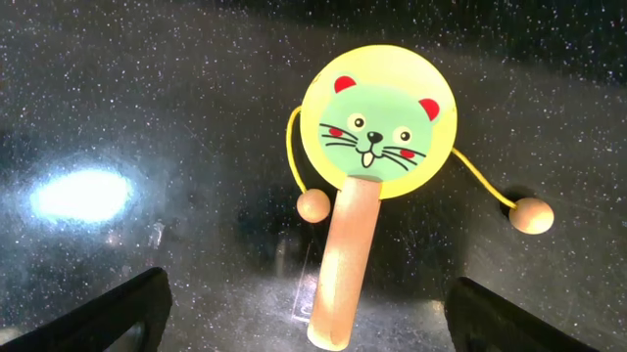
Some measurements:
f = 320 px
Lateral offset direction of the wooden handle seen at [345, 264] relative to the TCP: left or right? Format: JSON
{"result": "right"}
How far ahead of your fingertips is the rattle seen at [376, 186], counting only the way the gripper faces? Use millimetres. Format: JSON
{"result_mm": 18}
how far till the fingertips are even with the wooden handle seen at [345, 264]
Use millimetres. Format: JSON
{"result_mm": 5}
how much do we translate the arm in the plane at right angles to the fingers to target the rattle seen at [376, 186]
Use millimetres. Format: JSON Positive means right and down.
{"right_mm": 20, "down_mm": -22}
